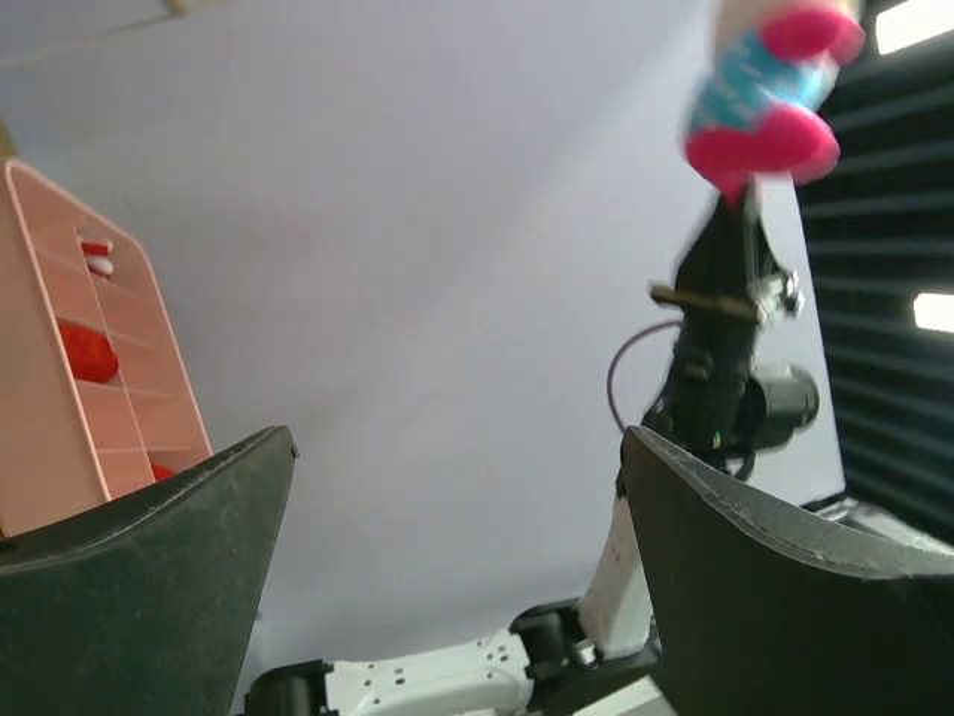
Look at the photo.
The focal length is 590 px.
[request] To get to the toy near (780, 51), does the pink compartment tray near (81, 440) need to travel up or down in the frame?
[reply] up
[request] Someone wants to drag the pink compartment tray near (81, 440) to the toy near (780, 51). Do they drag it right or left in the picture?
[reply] right
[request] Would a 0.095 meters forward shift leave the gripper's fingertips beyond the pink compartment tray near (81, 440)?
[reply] no
